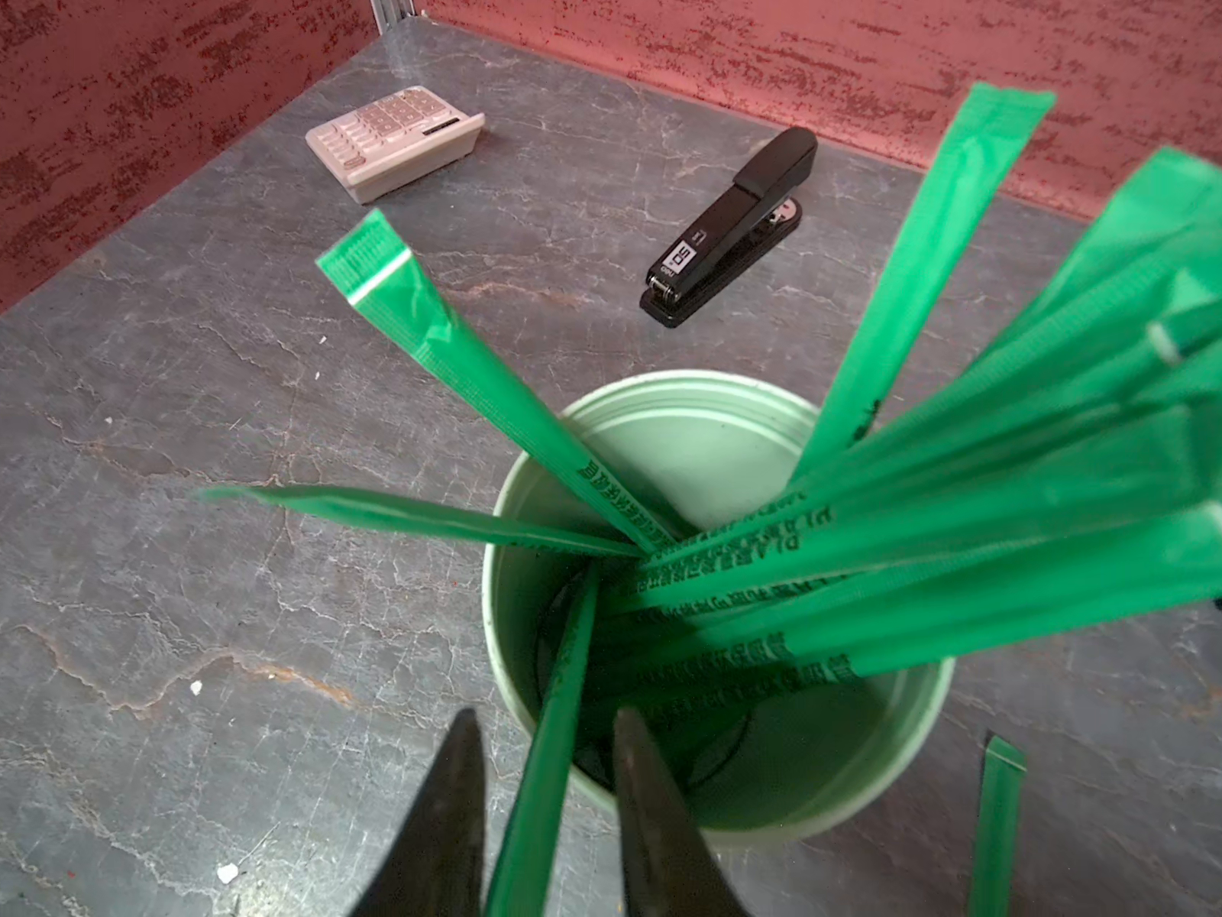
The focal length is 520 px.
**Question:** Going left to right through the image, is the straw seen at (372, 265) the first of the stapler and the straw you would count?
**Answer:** Yes.

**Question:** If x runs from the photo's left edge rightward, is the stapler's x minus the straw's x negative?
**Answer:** No.

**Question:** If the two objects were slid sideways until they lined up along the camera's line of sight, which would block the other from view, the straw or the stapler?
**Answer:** The straw.

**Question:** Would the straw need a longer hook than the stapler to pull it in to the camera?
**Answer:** No.

